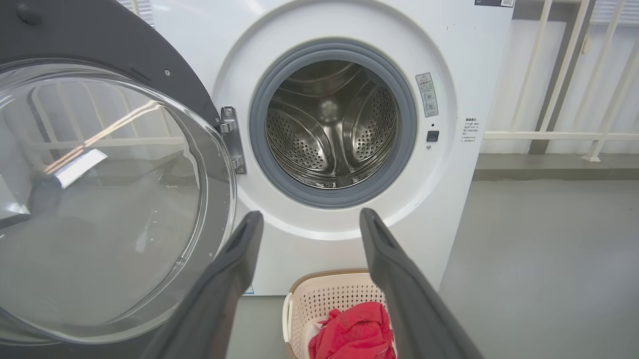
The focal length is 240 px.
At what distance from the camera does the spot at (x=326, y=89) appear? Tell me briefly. From the viewpoint of this photo, the spot at (x=326, y=89) is 77.7 cm away.
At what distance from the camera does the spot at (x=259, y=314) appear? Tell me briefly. From the viewpoint of this photo, the spot at (x=259, y=314) is 68.6 cm away.
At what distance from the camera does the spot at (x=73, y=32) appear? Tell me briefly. From the viewpoint of this photo, the spot at (x=73, y=32) is 22.1 cm away.
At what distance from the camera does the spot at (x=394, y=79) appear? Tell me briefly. From the viewpoint of this photo, the spot at (x=394, y=79) is 45.2 cm away.
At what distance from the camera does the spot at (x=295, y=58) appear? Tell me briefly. From the viewpoint of this photo, the spot at (x=295, y=58) is 43.6 cm away.
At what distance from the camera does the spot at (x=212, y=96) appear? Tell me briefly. From the viewpoint of this photo, the spot at (x=212, y=96) is 45.3 cm away.
